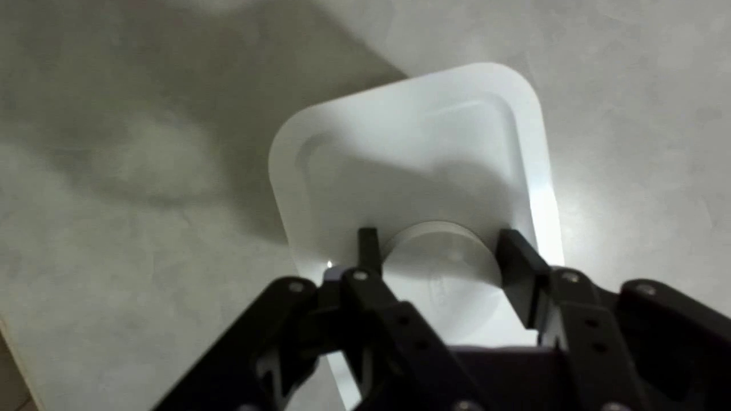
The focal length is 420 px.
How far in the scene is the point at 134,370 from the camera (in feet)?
1.305

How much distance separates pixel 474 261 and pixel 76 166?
1.131 ft

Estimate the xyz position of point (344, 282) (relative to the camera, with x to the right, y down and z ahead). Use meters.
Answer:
(-0.007, 0.022, 0.122)

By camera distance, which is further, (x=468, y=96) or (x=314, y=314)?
(x=468, y=96)

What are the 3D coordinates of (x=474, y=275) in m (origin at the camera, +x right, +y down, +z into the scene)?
(0.044, 0.028, 0.171)

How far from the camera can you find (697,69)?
0.318 meters

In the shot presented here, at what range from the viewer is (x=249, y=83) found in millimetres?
331

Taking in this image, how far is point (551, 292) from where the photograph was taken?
0.118 m

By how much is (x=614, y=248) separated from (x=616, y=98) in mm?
123

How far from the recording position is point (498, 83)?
162 millimetres

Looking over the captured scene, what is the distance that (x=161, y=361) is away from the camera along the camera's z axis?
1.294ft

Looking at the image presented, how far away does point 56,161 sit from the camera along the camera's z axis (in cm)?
35.1

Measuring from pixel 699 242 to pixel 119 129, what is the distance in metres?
0.489

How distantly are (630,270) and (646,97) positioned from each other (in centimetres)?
14.3

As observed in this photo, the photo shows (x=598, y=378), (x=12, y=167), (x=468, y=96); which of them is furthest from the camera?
(x=12, y=167)

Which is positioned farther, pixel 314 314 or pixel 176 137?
pixel 176 137

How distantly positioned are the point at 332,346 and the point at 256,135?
255mm

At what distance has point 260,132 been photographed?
13.38 inches

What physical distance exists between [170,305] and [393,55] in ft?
0.960

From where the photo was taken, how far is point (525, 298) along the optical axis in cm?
14.0

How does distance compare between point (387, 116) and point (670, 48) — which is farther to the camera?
point (670, 48)

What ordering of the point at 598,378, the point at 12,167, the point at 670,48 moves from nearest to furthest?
the point at 598,378 < the point at 670,48 < the point at 12,167

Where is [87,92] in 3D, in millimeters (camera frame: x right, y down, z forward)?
(-224, -93, 336)
